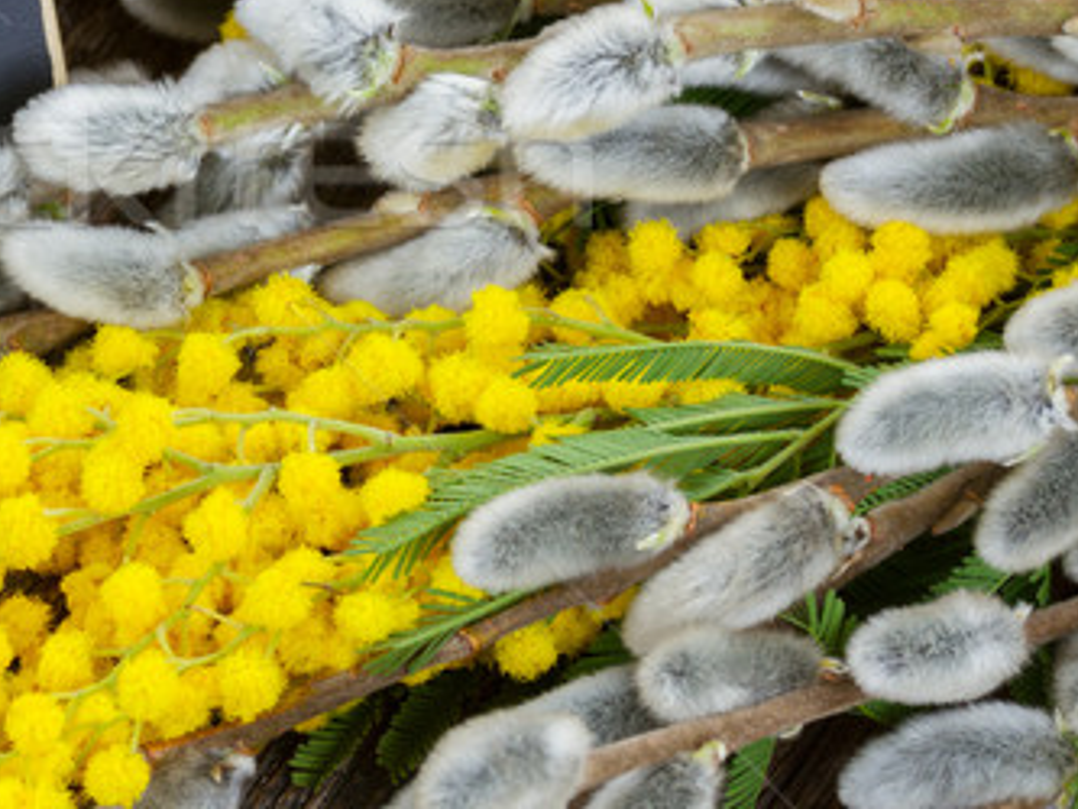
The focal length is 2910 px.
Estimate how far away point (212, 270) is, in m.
0.372
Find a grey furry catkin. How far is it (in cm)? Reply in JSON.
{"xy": [956, 179], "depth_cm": 35.6}
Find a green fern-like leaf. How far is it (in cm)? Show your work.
Pixel: (577, 457)
Edge pixels: (354, 542), (807, 402)
Size in the image = √((807 - 354)² + (542 - 402)²) = 474 px
Physical size ≈ 5.5 cm
Depth = focal length × physical size / size in the image = 2910 × 5.5 / 474 = 33.8 cm
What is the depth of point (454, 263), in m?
0.370
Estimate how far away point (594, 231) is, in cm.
39.3
